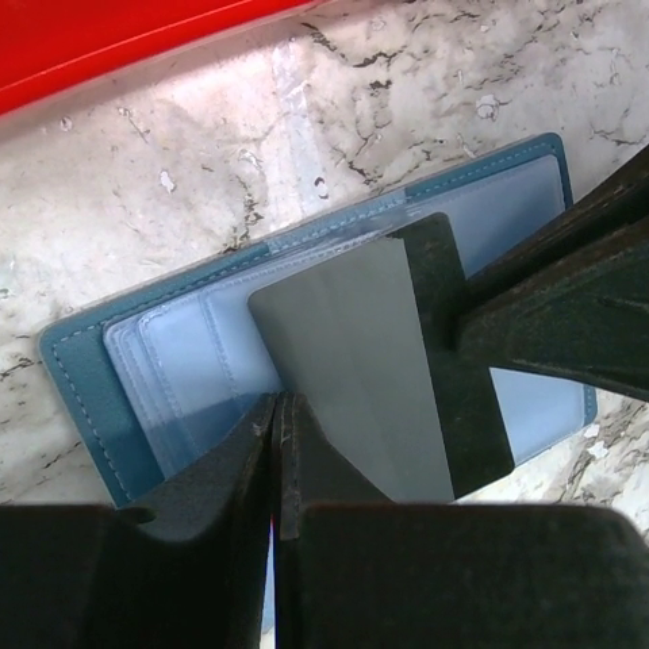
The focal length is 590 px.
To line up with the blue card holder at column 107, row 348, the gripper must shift left.
